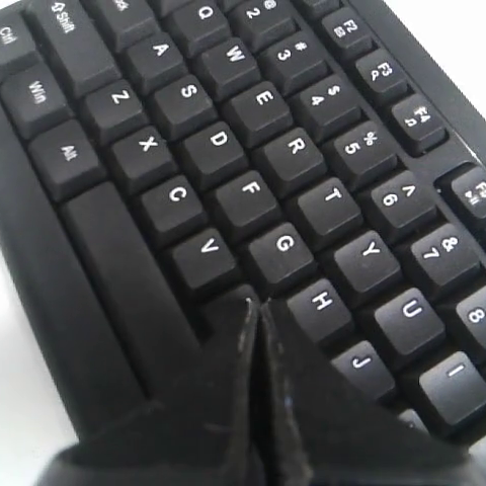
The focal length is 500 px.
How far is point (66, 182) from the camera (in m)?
0.15
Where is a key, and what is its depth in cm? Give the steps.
Position in the image: (68, 32)
Edge pixels: (50, 53), (95, 28)
Span in pixels = sqrt((95 - 50)^2 + (53 - 28)^2) = 51 px
Physical span: about 1.7 cm
Depth = focal length * physical span / span in pixels = 500 * 1.7 / 51 = 16.7 cm
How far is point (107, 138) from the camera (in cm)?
15.2
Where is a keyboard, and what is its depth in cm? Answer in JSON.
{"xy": [183, 159], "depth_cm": 15.0}
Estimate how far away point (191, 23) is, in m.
0.16
